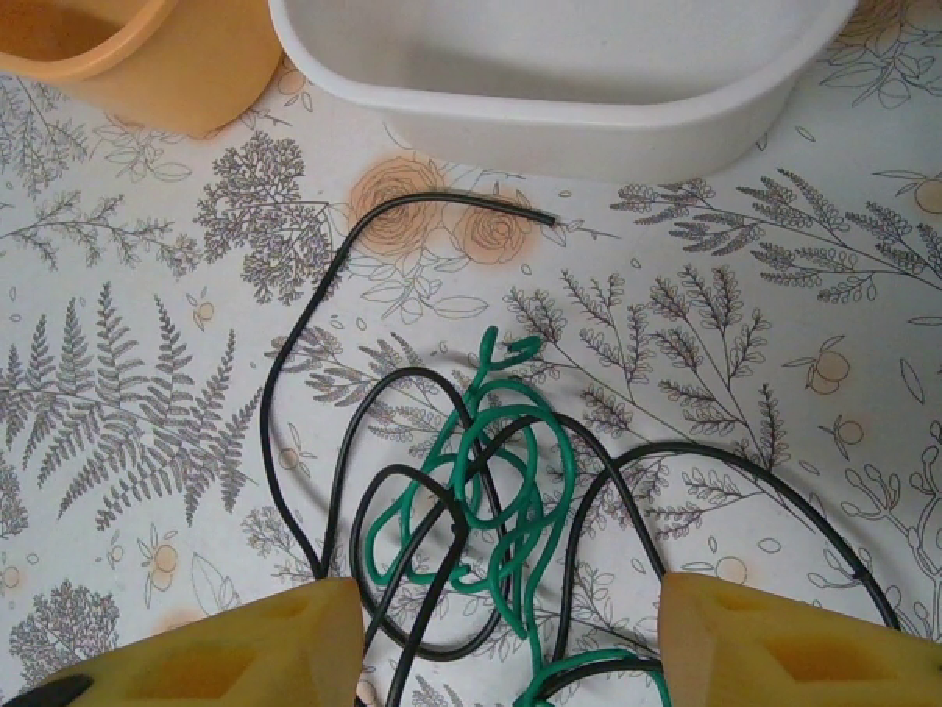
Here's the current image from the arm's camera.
- Suppose you trimmed away the right half of the picture. Would most of the orange bin at 178,66 remain?
- Yes.
- Say someone nudges the orange bin at 178,66 straight away from the middle of the picture. Would it slide left or right?
- Left.
